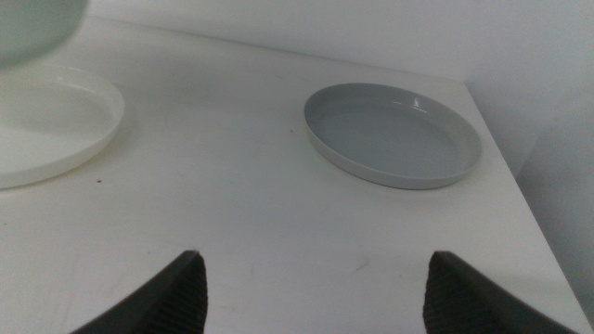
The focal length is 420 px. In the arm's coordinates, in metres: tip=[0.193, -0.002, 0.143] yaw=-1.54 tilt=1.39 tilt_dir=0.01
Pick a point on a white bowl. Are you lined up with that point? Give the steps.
White bowl: at (46, 125)
Spot straight below the gripper: below the picture
Error right in the picture ≈ -0.223 m
Error up in the picture ≈ 0.256 m
Picture right, in the arm's axes = (cos(yaw), sin(yaw)) = (cos(-1.54), sin(-1.54)) = (0.031, -1.000)
Picture up, in the arm's axes = (-sin(yaw), cos(yaw)) = (1.000, 0.031)
Move = error right × picture right + error up × picture up = -0.223 × (0.031, -1.000) + 0.256 × (1.000, 0.031) = (0.249, 0.231) m
Target = tip + move = (0.193, -0.002) + (0.249, 0.231) = (0.442, 0.229) m
Distance to move = √(0.249² + 0.231²) = 0.340 m
Lined up (within 0.02 m)? 0.340 ≥ 0.02, so no
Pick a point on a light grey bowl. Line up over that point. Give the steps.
Light grey bowl: at (394, 134)
Spot straight below the gripper: below the picture
Error right in the picture ≈ 0.110 m
Error up in the picture ≈ 0.323 m
Picture right, in the arm's axes = (cos(yaw), sin(yaw)) = (cos(-1.54), sin(-1.54)) = (0.031, -1.000)
Picture up, in the arm's axes = (-sin(yaw), cos(yaw)) = (1.000, 0.031)
Move = error right × picture right + error up × picture up = 0.110 × (0.031, -1.000) + 0.323 × (1.000, 0.031) = (0.326, -0.100) m
Target = tip + move = (0.193, -0.002) + (0.326, -0.100) = (0.519, -0.102) m
Distance to move = √(0.326² + (-0.100)²) = 0.341 m
Already lined up (within 0.02 m)? 0.341 ≥ 0.02, so no
